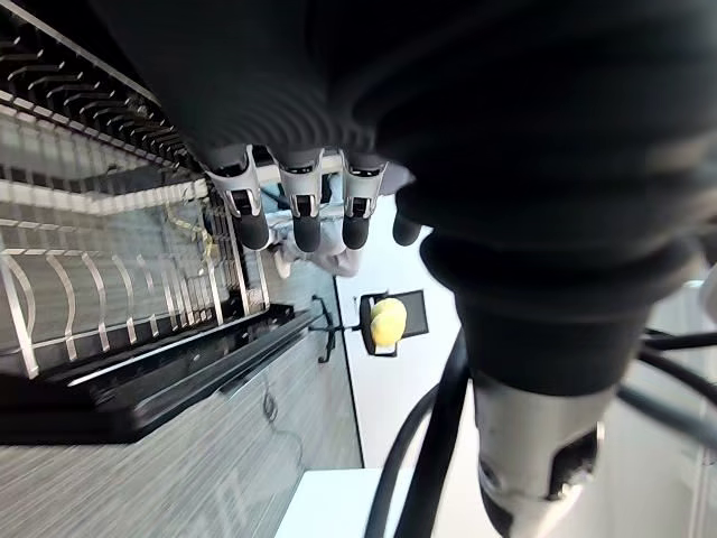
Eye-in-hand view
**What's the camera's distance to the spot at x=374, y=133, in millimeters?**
70

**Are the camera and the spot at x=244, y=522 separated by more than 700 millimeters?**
Yes.

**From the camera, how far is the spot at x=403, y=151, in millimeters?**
65

